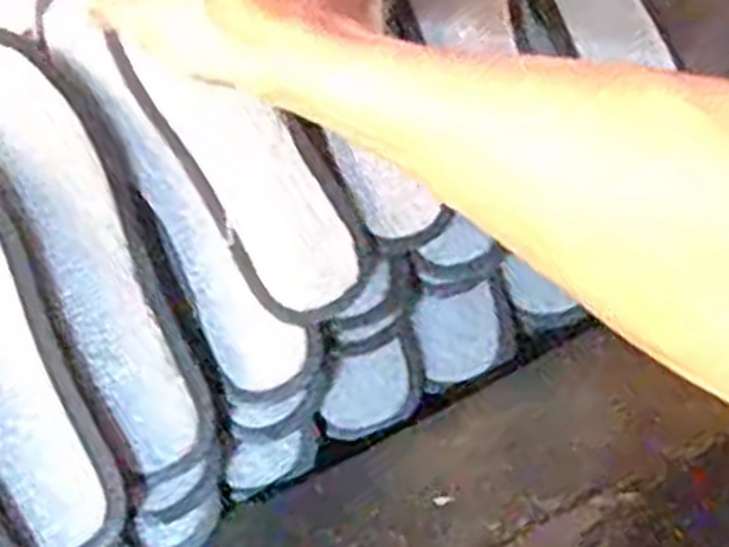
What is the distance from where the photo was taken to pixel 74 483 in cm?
50.6

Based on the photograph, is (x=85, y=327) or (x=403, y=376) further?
(x=403, y=376)

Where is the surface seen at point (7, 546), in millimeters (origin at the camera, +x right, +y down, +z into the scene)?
(-167, 128, 490)

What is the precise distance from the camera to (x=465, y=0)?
0.566m

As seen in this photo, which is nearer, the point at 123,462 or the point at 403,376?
the point at 123,462

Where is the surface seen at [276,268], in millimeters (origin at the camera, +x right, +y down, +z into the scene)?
(-44, -3, 529)

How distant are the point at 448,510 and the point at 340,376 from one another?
0.090 meters

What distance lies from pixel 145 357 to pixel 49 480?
0.243 feet

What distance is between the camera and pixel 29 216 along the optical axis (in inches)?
20.23

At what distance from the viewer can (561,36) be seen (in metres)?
0.581

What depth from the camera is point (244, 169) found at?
0.525 metres

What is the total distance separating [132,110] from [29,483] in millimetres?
192

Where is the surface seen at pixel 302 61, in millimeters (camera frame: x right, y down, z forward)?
(-23, -78, 380)

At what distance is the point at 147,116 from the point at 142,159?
23 millimetres

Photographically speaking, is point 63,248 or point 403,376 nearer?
point 63,248

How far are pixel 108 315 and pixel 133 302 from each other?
0.046ft

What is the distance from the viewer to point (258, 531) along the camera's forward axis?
0.558 metres

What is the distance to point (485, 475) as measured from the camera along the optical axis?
0.555 meters

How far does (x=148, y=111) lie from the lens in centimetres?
52.7

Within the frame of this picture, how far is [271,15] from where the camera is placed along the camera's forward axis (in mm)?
396

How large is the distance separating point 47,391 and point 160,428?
0.059 meters
